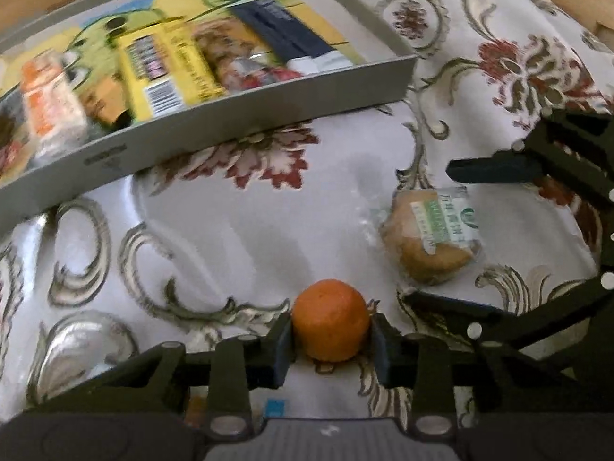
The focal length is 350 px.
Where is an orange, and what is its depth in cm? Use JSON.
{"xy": [331, 319], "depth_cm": 13.6}
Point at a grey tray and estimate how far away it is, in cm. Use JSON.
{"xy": [243, 125], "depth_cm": 17.4}
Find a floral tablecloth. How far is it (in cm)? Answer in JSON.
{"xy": [243, 231], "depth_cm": 17.0}
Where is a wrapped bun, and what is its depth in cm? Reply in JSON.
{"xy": [432, 236], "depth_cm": 17.0}
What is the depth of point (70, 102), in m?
0.154
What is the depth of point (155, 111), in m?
0.157
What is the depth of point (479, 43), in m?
0.207
